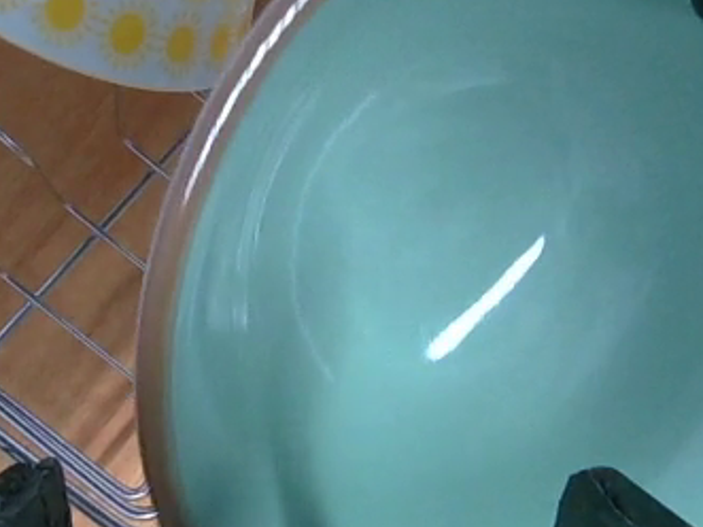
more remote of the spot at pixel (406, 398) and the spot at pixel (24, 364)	The spot at pixel (24, 364)
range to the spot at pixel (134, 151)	0.301 m
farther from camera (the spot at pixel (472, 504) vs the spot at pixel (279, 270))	The spot at pixel (472, 504)
